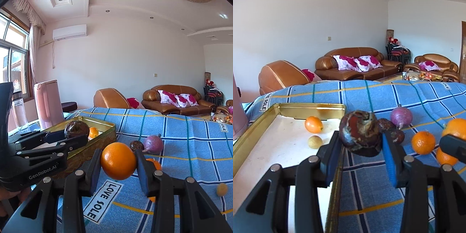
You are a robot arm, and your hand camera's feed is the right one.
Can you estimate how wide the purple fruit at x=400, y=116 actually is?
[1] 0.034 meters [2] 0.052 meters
[2]
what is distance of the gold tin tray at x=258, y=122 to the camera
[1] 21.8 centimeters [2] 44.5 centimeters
[1]
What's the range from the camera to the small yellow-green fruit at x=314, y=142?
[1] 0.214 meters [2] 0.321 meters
[1]
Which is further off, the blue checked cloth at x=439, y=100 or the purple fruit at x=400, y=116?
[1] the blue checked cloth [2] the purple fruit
[1]
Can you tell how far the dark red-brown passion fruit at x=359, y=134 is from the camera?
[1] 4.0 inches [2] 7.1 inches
[1]
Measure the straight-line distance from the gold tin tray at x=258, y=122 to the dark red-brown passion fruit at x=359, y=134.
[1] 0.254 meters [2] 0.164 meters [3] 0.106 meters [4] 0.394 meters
[1]
